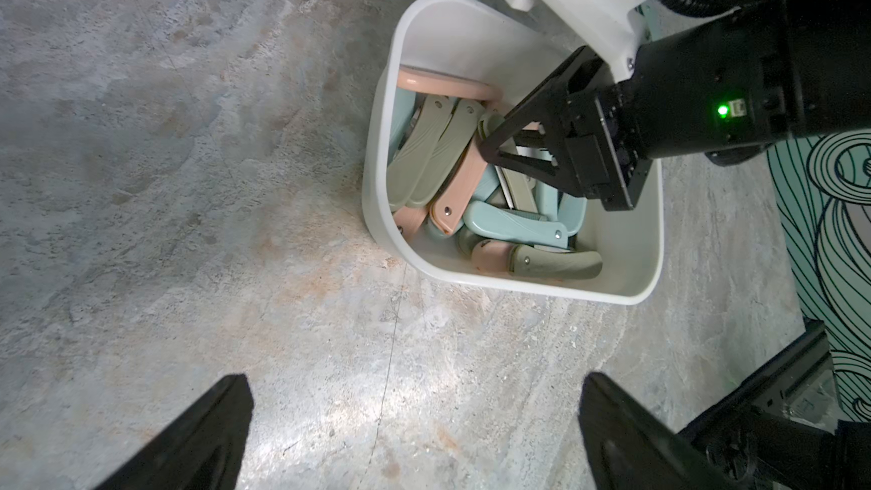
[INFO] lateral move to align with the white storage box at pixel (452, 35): 0.029 metres right.
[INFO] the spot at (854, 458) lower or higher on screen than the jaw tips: Lower.
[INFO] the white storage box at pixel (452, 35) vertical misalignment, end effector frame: 0.076 metres up.
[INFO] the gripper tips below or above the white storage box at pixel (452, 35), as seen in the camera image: Below.
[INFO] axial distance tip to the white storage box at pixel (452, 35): 0.191 metres.
